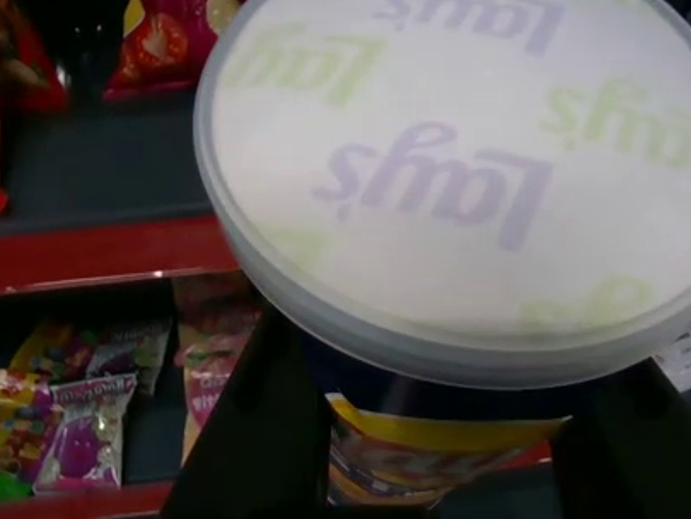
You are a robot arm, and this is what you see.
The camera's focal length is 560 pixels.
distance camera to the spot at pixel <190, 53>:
492 mm
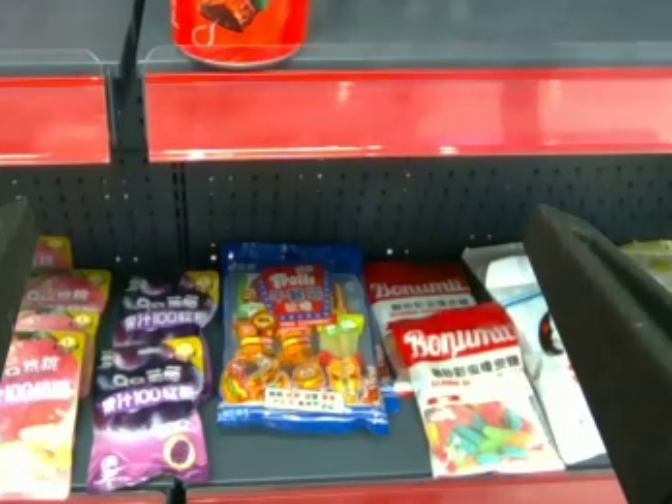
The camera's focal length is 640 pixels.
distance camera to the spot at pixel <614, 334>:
104 mm
